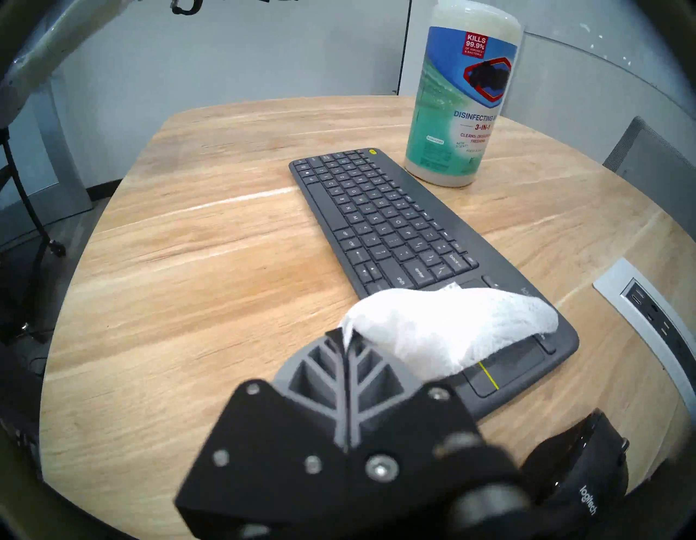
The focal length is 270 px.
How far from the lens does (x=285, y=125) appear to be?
50.6 centimetres

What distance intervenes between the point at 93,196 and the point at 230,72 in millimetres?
1287

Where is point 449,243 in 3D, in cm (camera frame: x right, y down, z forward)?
(9.6, -1.8, 23.5)

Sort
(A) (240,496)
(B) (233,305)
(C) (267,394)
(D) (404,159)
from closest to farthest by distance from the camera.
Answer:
(A) (240,496)
(C) (267,394)
(B) (233,305)
(D) (404,159)

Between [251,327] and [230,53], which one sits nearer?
[251,327]

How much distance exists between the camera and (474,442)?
0.176 ft

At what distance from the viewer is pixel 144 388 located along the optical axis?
145 mm

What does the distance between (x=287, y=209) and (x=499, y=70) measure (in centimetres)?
28.4

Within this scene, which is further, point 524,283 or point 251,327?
point 524,283

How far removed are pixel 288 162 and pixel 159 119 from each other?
68.91 inches

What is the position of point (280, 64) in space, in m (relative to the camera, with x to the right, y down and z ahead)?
(-0.421, -1.301, 1.591)

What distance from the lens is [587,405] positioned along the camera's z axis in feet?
0.491

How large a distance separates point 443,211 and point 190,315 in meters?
0.255

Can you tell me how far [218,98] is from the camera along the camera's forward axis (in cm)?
158.0

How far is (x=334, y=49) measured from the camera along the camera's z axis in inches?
65.26

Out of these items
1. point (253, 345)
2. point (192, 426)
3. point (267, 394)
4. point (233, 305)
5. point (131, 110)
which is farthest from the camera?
point (131, 110)

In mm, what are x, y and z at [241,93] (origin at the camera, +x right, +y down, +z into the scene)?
(-680, -1114, 1613)

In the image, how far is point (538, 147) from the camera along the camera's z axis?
567 mm

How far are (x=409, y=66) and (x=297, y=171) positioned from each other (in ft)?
6.311

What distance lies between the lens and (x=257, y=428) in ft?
0.196

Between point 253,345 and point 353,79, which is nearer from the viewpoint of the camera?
point 253,345

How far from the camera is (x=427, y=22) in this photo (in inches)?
59.46

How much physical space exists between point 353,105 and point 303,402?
73.9 cm
